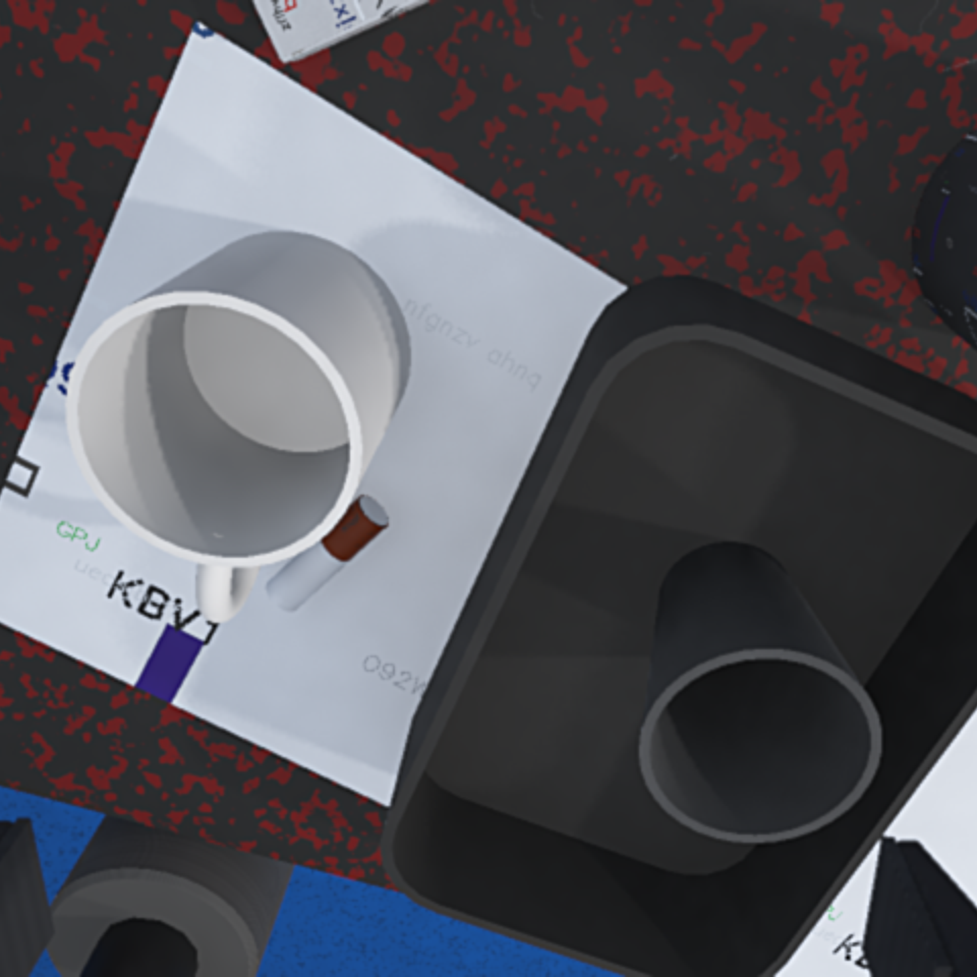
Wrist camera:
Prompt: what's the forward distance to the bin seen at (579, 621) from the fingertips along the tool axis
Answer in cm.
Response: 23.1 centimetres

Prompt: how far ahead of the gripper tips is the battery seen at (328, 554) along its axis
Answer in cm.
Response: 22.1 centimetres

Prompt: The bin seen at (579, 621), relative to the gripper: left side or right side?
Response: right

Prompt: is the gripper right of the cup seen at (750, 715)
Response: no

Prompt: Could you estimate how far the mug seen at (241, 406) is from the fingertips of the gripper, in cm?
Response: 24.8 centimetres

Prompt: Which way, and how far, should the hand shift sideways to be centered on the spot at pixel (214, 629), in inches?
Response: 4.6 inches left

